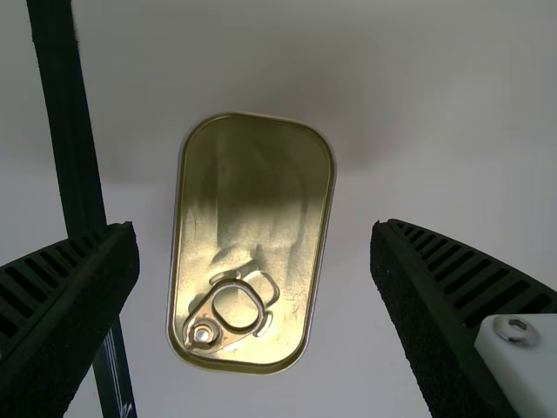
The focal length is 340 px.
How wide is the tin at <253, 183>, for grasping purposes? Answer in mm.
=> My estimate is 57 millimetres.
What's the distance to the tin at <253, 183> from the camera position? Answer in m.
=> Roughly 0.124 metres from the viewpoint.
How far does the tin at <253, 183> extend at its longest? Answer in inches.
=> Probably 4.0 inches.
